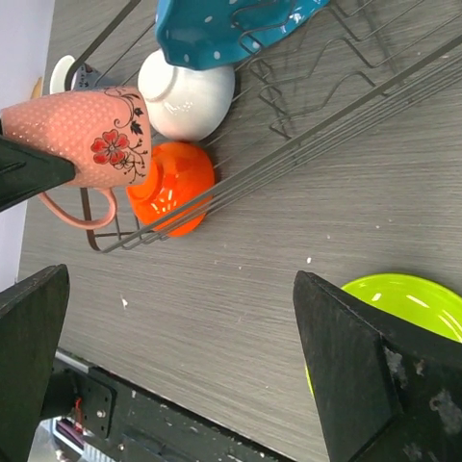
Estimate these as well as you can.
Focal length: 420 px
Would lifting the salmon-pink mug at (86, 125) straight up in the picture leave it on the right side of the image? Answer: no
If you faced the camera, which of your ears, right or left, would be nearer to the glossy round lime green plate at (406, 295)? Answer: left
